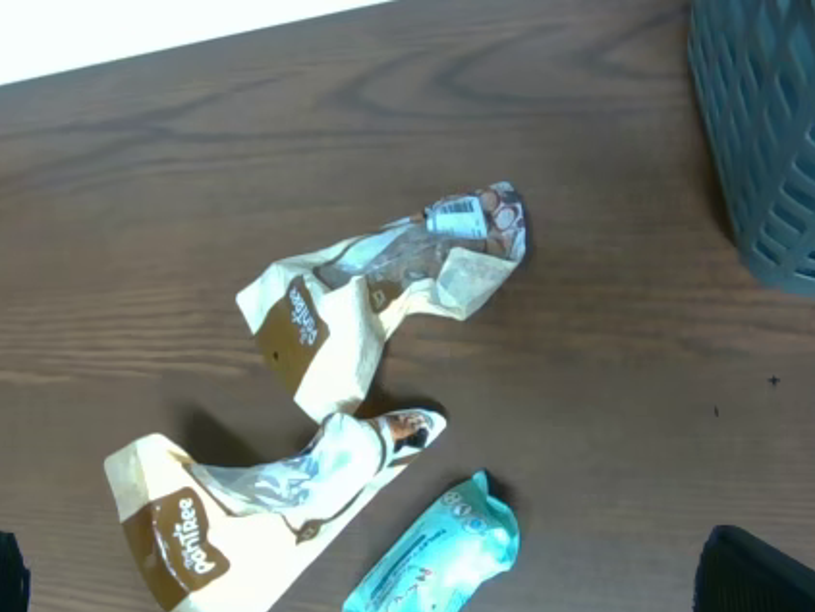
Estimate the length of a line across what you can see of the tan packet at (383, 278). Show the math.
Physical span: about 21.7 cm
Endpoints: (273, 368), (503, 183)
Apparent span = sqrt((503 - 273)^2 + (368 - 183)^2) = 295 px
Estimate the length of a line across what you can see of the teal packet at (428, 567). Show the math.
Physical span: about 5.1 cm
Endpoints: (399, 541), (465, 600)
Apparent span = sqrt((465 - 399)^2 + (600 - 541)^2) = 89 px
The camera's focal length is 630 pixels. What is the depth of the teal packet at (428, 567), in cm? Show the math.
Distance = focal length * physical span / apparent span = 630 * 5.1 / 89 = 36.1 cm
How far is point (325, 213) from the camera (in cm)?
51.3
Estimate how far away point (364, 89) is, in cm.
54.2
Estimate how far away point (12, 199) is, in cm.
63.0
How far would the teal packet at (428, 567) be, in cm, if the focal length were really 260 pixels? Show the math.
Distance = focal length * physical span / apparent span = 260 * 5.1 / 89 = 14.9 cm
